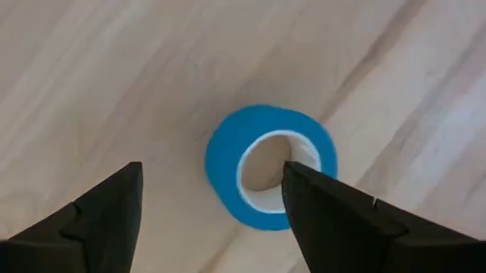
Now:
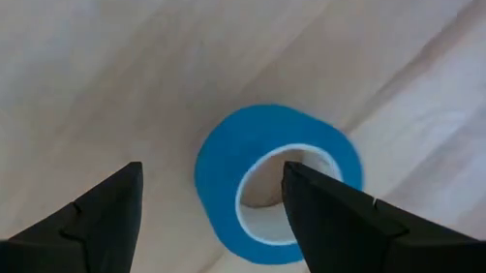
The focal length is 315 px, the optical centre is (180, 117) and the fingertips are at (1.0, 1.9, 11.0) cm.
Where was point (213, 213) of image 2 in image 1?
[219, 191]
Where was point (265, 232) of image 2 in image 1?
[264, 203]
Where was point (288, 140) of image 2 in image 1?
[272, 128]
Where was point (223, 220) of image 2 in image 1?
[227, 195]
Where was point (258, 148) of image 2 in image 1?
[250, 138]
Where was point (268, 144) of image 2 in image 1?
[257, 134]
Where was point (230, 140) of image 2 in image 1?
[225, 135]
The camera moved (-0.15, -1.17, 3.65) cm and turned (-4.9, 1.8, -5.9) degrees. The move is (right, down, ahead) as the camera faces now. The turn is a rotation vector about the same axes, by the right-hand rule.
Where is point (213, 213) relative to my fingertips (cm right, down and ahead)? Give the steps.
Match in image 1: (219, 191)
Lens distortion: small
Corrected for the turn = (219, 191) rotated by (4.9, -1.8, 5.9) degrees = (202, 166)
Shift in y = 166 - 213 = -47 px
Pixels from centre = 166 - 117 = 49 px
Depth = (focal length * move down - pixels from centre * move ahead) / shift = (315 * (-1.17) - 49 * 3.65) / (-47) = (-368.55 - 178.85) / (-47) = -547.4 / (-47) = 11.6 cm
Right of the camera = (x - centre x) * depth / focal length = (213 - 180) * 11.6 / 315 = 1.2 cm
Down from the camera = (y - centre y) * depth / focal length = (213 - 117) * 11.6 / 315 = 3.5 cm
From the fingertips = (right, down, depth) - fingertips = (1.2, 3.5, 11.6) - (1.0, 1.9, 11.0) = (0.2, 1.6, 0.6) cm
Between the fingers? no
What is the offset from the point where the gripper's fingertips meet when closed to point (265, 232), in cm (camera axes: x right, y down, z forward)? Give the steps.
Match in image 1: (264, 203)
Lens distortion: small
Corrected for the turn = (264, 203) rotated by (4.9, -1.8, 5.9) degrees = (244, 182)
Shift in y = 182 - 232 = -50 px
Pixels from centre = 182 - 117 = 65 px
Depth = (focal length * move down - pixels from centre * move ahead) / shift = (315 * (-1.17) - 65 * 3.65) / (-50) = (-368.55 - 237.25) / (-50) = -605.8 / (-50) = 12.1 cm
Right of the camera = (x - centre x) * depth / focal length = (265 - 180) * 12.1 / 315 = 3.3 cm
Down from the camera = (y - centre y) * depth / focal length = (232 - 117) * 12.1 / 315 = 4.4 cm
From the fingertips = (right, down, depth) - fingertips = (3.3, 4.4, 12.1) - (1.0, 1.9, 11.0) = (2.3, 2.5, 1.1) cm
Between the fingers? no
